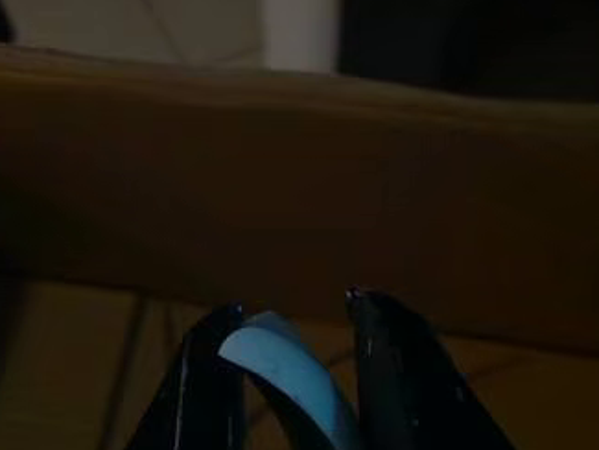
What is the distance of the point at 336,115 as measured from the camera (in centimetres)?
26.6

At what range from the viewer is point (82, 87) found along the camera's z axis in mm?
273

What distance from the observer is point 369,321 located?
0.094 m

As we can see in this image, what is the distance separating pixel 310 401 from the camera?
0.278 ft

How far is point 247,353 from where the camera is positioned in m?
0.086

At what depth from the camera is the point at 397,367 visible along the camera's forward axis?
0.083 meters

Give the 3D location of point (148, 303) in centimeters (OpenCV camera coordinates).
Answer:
(-7.8, 4.0, 38.2)

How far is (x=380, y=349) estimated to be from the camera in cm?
8.8

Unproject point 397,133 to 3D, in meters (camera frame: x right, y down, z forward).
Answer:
(0.034, -0.032, 0.268)

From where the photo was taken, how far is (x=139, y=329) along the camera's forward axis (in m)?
0.375

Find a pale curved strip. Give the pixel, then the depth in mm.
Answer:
[288,369], 87 mm
